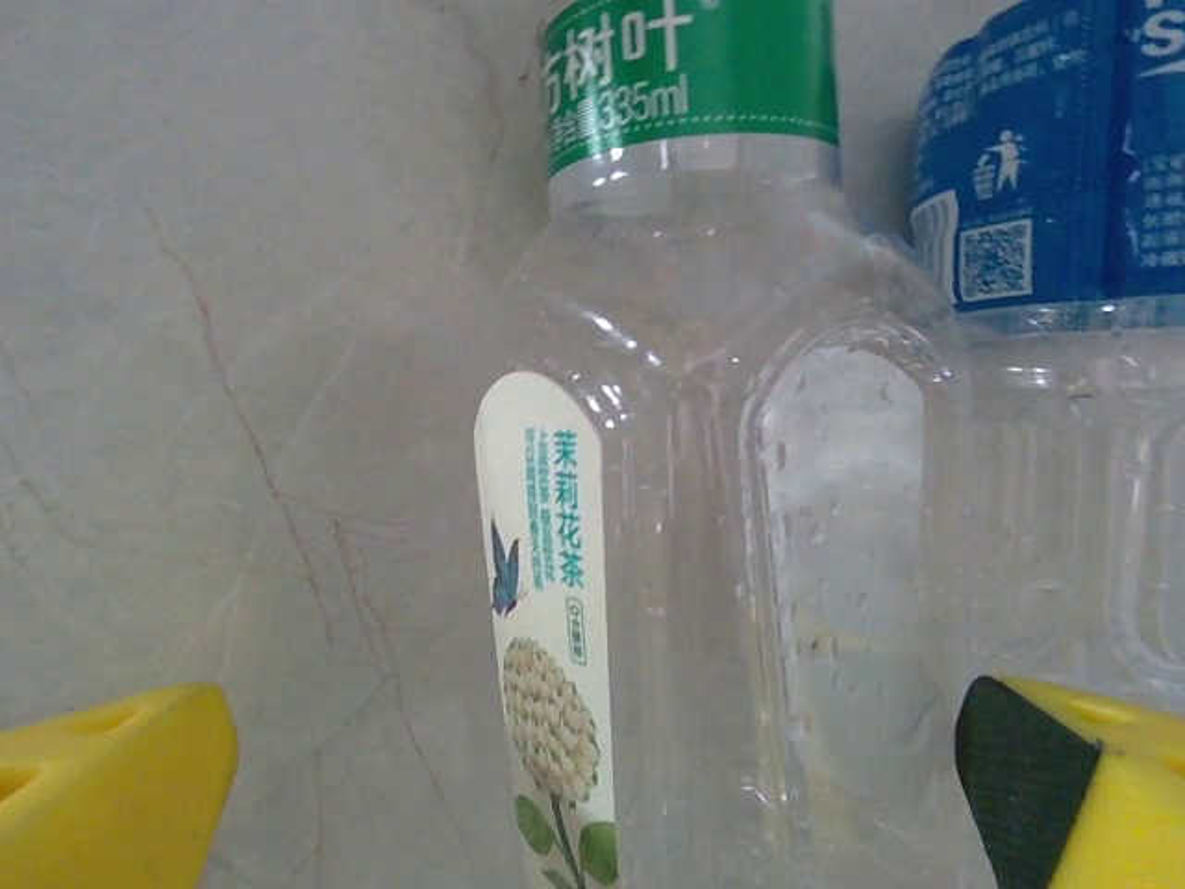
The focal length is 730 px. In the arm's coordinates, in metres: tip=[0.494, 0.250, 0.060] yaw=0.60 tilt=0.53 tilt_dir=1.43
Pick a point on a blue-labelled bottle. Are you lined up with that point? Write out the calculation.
Blue-labelled bottle: at (1056, 278)
Going straight down, the gripper lands at: (595, 721)
Offset right in the image ≈ 0.073 m
Offset up in the image ≈ 0.058 m
Image right, in the arm's axes = (cos(yaw), sin(yaw)) = (cos(0.60), sin(0.60)) = (0.825, 0.565)
Image up, in the arm's axes = (-sin(yaw), cos(yaw)) = (-0.565, 0.825)
Move = offset right × image right + offset up × image up = 0.073 × (0.825, 0.565) + 0.058 × (-0.565, 0.825) = (0.027, 0.089) m
New position = tip + move = (0.494, 0.250) + (0.027, 0.089) = (0.521, 0.339) m
Length of the move = √(0.027² + 0.089²) = 0.093 m
Lined up (within 0.02 m)? 0.093 ≥ 0.02, so no
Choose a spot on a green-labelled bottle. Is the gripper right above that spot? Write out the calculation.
Green-labelled bottle: at (704, 519)
Going straight down, the gripper lands at: (595, 721)
Offset right in the image ≈ 0.010 m
Offset up in the image ≈ 0.027 m
Image right, in the arm's axes = (cos(yaw), sin(yaw)) = (cos(0.60), sin(0.60)) = (0.825, 0.565)
Image up, in the arm's axes = (-sin(yaw), cos(yaw)) = (-0.565, 0.825)
Move = offset right × image right + offset up × image up = 0.010 × (0.825, 0.565) + 0.027 × (-0.565, 0.825) = (-0.007, 0.028) m
New position = tip + move = (0.494, 0.250) + (-0.007, 0.028) = (0.487, 0.278) m
Length of the move = √((-0.007)² + 0.028²) = 0.029 m
Lined up (within 0.02 m)? 0.029 ≥ 0.02, so no
